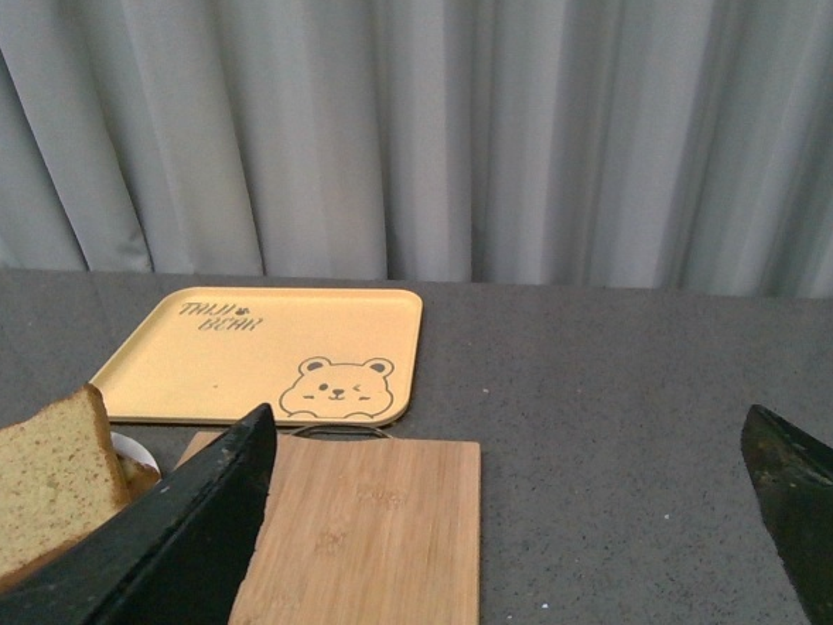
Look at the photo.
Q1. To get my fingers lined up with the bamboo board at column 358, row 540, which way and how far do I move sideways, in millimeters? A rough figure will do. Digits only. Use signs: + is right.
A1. -70

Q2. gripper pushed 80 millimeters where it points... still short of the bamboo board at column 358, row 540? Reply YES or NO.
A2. YES

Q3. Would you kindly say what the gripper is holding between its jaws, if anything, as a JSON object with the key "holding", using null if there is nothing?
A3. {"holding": null}

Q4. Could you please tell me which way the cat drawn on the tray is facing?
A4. The drawing on the tray is of a winking bear rather than a cat, and it faces forward.

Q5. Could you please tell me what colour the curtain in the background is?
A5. The curtain in the background is grey.

